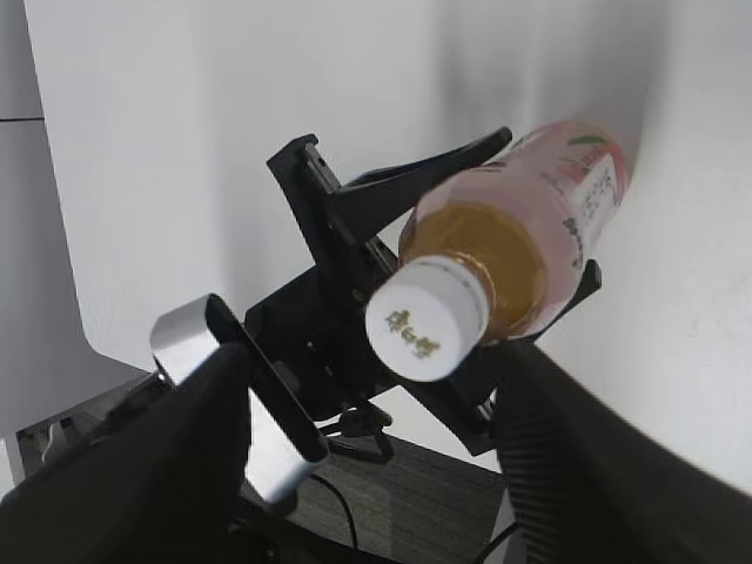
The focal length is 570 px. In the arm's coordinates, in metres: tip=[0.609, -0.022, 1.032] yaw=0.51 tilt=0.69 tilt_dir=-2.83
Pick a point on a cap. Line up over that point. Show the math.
Cap: pixel (424, 320)
Where the gripper would land: (408, 358)
Offset right in the image: about 0.003 m
Offset up in the image: about 0.010 m
Image right, in the arm's axes = (cos(yaw), sin(yaw)) = (cos(0.51), sin(0.51)) = (0.873, 0.488)
Image up, in the arm's axes = (-sin(yaw), cos(yaw)) = (-0.488, 0.873)
Move = offset right * image right + offset up * image up = 0.003 * (0.873, 0.488) + 0.010 * (-0.488, 0.873) = (-0.002, 0.010) m
Target = tip + move = (0.609, -0.022) + (-0.002, 0.010) = (0.607, -0.012) m
Length of the move = sqrt((-0.002)^2 + 0.010^2) = 0.010 m
Lined up before moving (within 0.02 m)? 0.010 < 0.02, so yes
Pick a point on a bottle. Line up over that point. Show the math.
Bottle: pixel (530, 229)
Where the gripper would land: (408, 358)
Offset right in the image: about 0.006 m
Offset up in the image: about 0.022 m
Image right, in the arm's axes = (cos(yaw), sin(yaw)) = (cos(0.51), sin(0.51)) = (0.873, 0.488)
Image up, in the arm's axes = (-sin(yaw), cos(yaw)) = (-0.488, 0.873)
Move = offset right * image right + offset up * image up = 0.006 * (0.873, 0.488) + 0.022 * (-0.488, 0.873) = (-0.005, 0.022) m
Target = tip + move = (0.609, -0.022) + (-0.005, 0.022) = (0.604, 0.000) m
Length of the move = sqrt((-0.005)^2 + 0.022^2) = 0.023 m
Lined up before moving (within 0.02 m)? 0.023 >= 0.02, so no
